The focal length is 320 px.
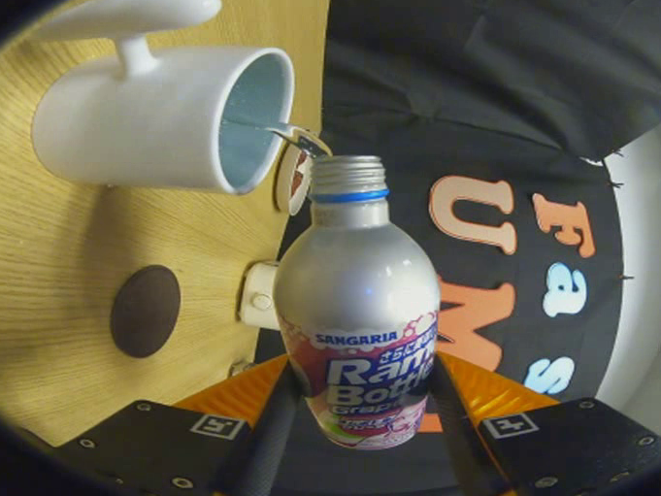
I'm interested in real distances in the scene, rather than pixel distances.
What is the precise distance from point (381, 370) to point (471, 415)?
0.121 ft

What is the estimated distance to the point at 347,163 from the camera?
9.9cm

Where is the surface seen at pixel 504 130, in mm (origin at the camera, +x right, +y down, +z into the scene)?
(552, -437, 848)

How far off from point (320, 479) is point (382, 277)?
3.446 feet

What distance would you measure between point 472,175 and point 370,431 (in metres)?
0.956

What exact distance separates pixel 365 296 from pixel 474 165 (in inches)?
38.14

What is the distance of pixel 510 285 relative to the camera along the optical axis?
845mm

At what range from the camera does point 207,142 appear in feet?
0.272

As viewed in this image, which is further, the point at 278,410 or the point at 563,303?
the point at 563,303

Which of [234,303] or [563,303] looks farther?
[563,303]

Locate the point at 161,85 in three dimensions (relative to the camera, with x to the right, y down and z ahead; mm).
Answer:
(-55, -58, 77)

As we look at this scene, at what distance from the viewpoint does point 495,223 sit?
2.884 feet

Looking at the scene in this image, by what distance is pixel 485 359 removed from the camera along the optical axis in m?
0.812

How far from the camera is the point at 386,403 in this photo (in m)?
0.112

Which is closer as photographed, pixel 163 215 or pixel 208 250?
pixel 163 215

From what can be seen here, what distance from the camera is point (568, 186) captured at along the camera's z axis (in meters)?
0.889

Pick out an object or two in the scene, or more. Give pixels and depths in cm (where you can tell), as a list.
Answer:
- white cup (163,120): 8.1 cm
- wooden table (9,270)
- bottle (356,299): 9.6 cm

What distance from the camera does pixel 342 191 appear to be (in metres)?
0.100
